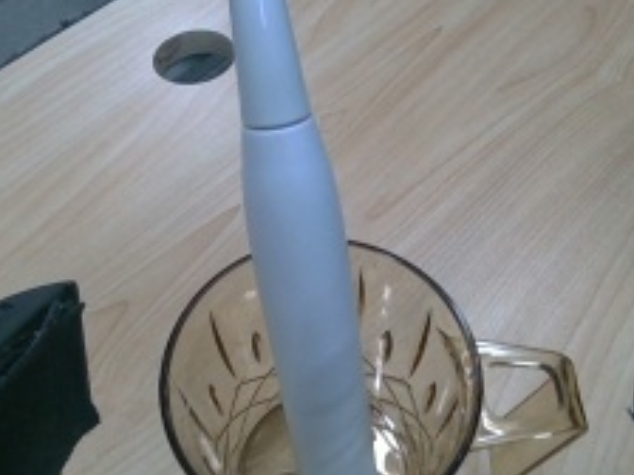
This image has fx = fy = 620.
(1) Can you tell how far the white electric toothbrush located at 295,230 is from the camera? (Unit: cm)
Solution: 13.8 cm.
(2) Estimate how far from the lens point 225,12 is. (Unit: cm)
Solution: 39.4 cm.
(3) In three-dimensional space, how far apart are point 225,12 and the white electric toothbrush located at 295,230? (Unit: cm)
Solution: 29.6 cm.
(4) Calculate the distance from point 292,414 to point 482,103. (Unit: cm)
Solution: 23.2 cm.
